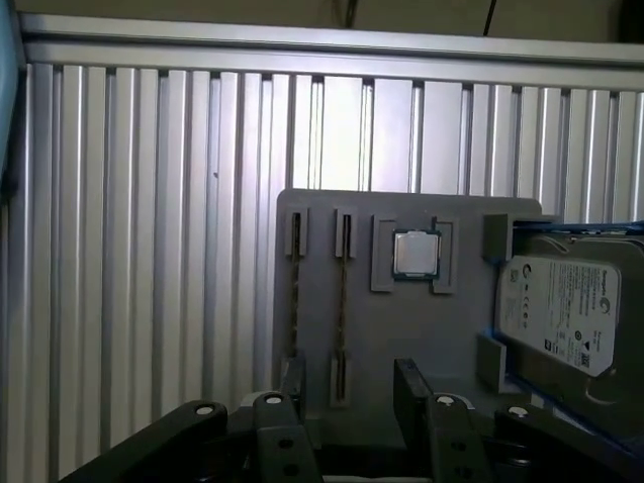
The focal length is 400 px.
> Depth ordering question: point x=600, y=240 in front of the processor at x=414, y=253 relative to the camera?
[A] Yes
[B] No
[A]
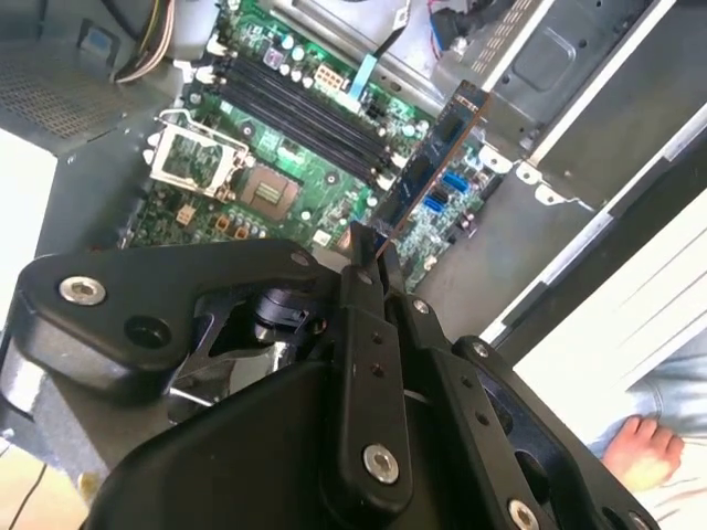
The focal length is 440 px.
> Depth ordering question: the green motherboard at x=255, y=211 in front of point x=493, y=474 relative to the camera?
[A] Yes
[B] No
[B]
